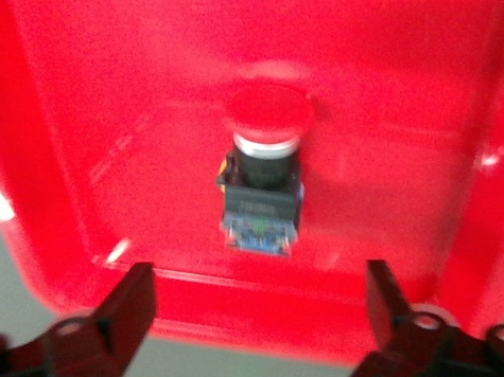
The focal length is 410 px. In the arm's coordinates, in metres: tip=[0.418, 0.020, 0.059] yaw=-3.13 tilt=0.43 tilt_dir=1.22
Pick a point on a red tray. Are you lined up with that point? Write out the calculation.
Red tray: pixel (440, 13)
Spot straight below the gripper: (275, 240)
Error right in the picture ~ 0.063 m
Error up in the picture ~ 0.098 m
Picture right, in the arm's axes = (cos(yaw), sin(yaw)) = (cos(-3.13), sin(-3.13)) = (-1.000, -0.012)
Picture up, in the arm's axes = (-sin(yaw), cos(yaw)) = (0.012, -1.000)
Move = error right * picture right + error up * picture up = 0.063 * (-1.000, -0.012) + 0.098 * (0.012, -1.000) = (-0.062, -0.099) m
Target = tip + move = (0.418, 0.020) + (-0.062, -0.099) = (0.356, -0.079) m
Length of the move = sqrt((-0.062)**2 + (-0.099)**2) = 0.117 m
Lined up (within 0.02 m)? 0.117 >= 0.02, so no
